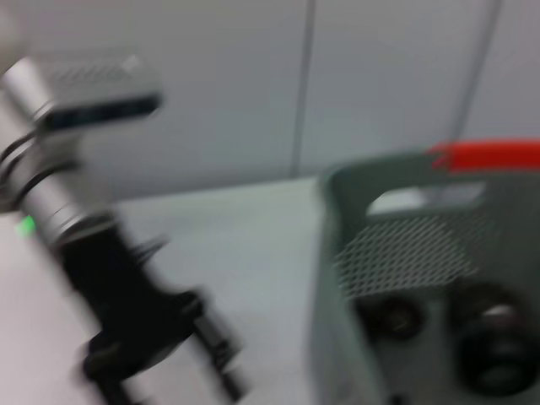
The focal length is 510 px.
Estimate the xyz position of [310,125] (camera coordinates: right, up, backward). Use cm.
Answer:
(4.9, 11.2, -71.4)

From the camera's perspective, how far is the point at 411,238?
0.502 metres

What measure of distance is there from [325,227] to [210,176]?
1.271ft

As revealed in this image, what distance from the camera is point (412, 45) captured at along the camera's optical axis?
670 millimetres

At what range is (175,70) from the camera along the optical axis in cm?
62.8

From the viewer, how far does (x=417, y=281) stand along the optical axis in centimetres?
54.0

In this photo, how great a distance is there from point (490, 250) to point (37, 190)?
1.397ft

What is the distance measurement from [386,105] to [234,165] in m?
0.230

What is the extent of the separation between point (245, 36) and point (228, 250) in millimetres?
260

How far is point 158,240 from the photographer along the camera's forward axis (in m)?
0.639

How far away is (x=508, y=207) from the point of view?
0.497 meters

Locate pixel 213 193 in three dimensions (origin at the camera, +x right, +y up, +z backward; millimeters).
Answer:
(-86, 16, -720)

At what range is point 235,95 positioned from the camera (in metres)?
0.664

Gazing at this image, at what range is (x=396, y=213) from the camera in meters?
0.482

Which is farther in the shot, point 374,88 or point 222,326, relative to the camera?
point 374,88

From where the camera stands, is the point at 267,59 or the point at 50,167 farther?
the point at 267,59

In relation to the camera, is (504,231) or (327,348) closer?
(327,348)
